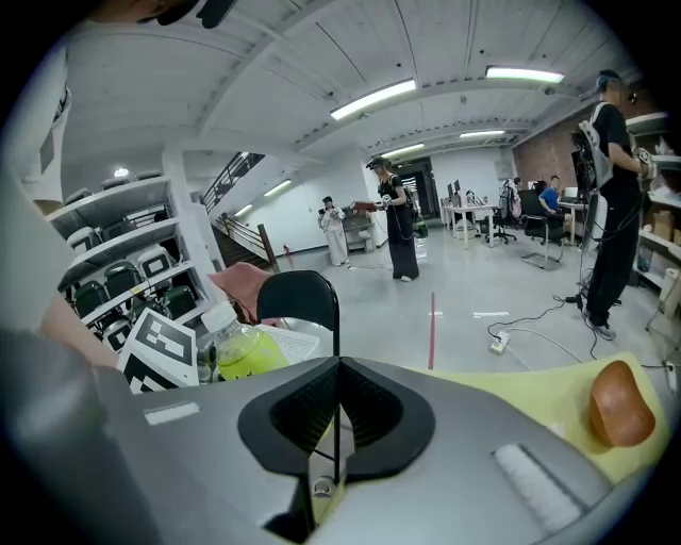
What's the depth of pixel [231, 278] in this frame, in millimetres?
That's 1026 mm.
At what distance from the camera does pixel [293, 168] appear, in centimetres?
The depth is 402.1 cm.
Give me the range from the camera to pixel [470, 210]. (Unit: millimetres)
Depth: 2188 mm.
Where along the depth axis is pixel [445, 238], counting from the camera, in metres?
3.415 m, roughly.
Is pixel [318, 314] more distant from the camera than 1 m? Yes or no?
No.
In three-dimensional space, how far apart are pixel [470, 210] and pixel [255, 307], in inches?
The distance is about 132.4 in.
